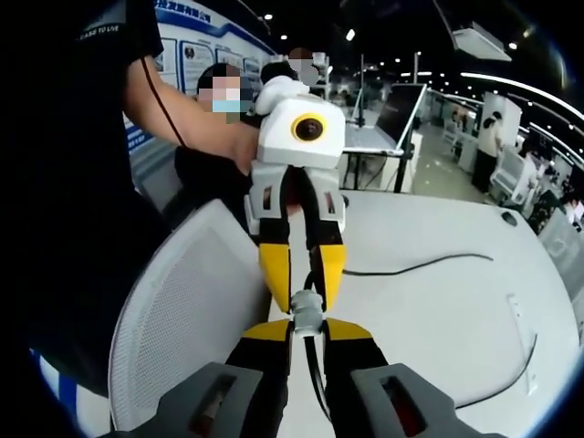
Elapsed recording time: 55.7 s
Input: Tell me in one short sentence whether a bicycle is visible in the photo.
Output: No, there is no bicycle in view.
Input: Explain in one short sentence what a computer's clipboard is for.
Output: It temporarily holds copied or cut data so that it can be pasted elsewhere.
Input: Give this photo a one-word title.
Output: Robotics
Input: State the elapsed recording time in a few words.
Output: 55.7 seconds
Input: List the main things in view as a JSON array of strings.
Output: ["gripper with yellow-tipped jaws", "white device with a round yellow-ringed lens", "small grey part", "black cables", "white table", "mesh chair back", "people", "ceiling lights", "wall posters"]
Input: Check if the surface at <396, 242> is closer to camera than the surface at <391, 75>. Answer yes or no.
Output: Yes
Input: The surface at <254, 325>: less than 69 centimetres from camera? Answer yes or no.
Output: Yes
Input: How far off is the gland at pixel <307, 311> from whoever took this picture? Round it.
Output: 11 centimetres
